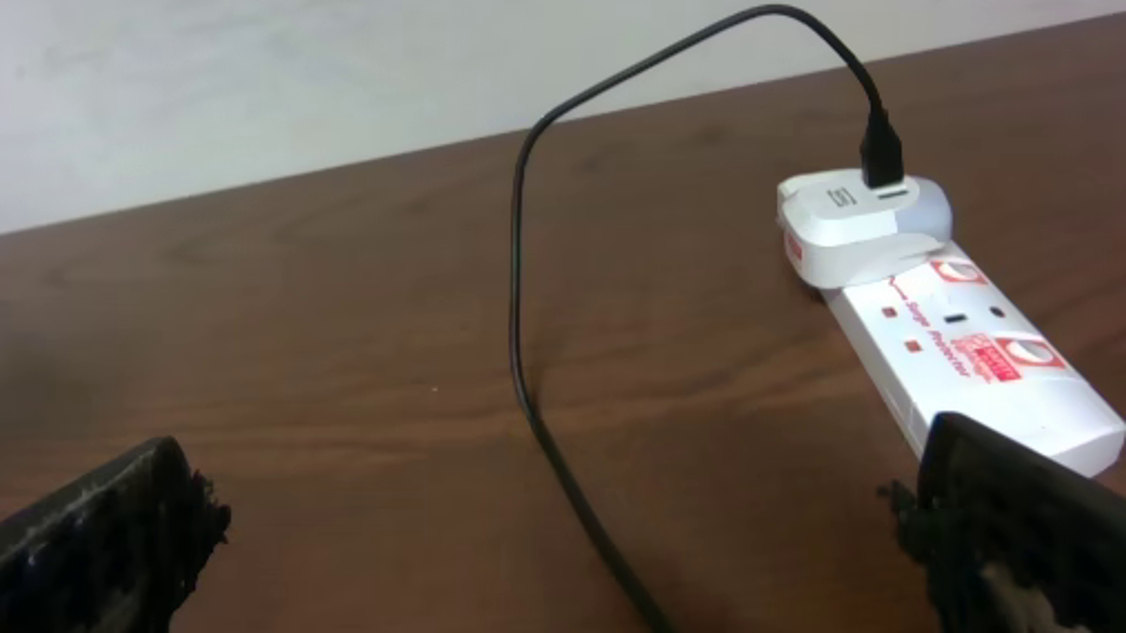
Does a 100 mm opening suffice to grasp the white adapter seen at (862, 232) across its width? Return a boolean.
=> true
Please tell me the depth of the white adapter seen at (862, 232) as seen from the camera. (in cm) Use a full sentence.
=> The white adapter seen at (862, 232) appears at a camera distance of 31.6 cm.
